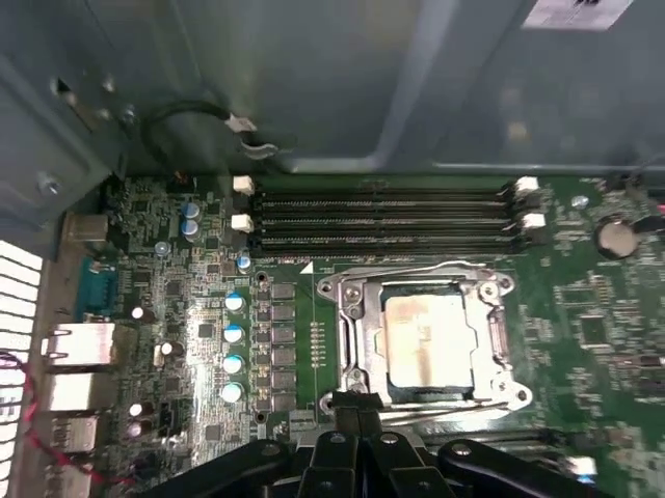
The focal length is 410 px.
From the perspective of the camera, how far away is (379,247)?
218 millimetres

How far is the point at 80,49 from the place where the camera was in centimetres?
13.5

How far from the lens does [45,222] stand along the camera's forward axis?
6.34 inches

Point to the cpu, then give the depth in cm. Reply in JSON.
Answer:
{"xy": [426, 336], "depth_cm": 20.0}

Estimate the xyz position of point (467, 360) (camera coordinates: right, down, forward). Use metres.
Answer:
(0.065, 0.052, 0.199)

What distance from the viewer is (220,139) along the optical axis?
0.641 ft

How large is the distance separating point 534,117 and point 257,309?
16.0cm

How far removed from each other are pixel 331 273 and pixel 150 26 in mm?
131

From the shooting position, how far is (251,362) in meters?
0.198

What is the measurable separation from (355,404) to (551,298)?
5.22 inches

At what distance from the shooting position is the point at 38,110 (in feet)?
0.409

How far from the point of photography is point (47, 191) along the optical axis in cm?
14.3

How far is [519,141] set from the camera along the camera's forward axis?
20.7cm

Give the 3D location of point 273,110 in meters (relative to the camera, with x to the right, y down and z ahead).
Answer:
(-0.026, -0.063, 0.180)

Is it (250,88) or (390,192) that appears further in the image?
(390,192)

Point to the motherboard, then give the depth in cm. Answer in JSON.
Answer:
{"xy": [188, 310], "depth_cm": 20.3}

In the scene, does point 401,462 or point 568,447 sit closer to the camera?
point 401,462

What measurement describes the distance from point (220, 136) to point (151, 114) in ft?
0.111

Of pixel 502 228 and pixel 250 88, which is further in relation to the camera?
pixel 502 228
